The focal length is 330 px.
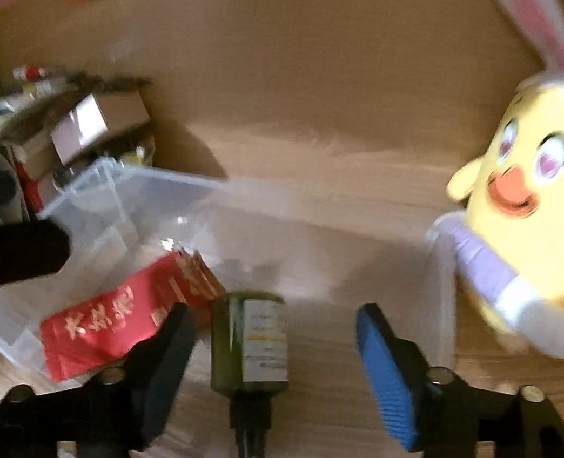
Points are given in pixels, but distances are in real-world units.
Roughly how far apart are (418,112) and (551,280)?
173 millimetres

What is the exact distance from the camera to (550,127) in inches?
5.27

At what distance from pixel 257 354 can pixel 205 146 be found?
0.226 meters

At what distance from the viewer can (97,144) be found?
0.863 ft

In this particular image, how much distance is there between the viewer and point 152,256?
0.867ft

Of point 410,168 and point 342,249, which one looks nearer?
point 342,249

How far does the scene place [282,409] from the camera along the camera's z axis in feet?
0.570

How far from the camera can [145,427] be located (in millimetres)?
64

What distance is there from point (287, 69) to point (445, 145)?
0.492ft

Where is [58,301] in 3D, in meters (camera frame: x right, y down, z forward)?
(-0.171, 0.056, 0.211)

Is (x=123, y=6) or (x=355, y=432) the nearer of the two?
(x=355, y=432)

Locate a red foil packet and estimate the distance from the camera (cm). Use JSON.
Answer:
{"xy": [107, 324], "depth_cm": 19.2}

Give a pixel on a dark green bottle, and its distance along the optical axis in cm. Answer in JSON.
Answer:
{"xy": [250, 340], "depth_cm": 15.7}

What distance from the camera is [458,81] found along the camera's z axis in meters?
0.221

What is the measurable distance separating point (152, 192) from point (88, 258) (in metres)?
0.077

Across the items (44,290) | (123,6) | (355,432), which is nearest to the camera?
(355,432)

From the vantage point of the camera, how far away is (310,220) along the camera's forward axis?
0.219 m

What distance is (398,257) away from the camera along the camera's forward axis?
0.715ft

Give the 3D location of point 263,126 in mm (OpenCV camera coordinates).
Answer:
(-16, -93, 292)

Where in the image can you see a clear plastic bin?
[150, 183]
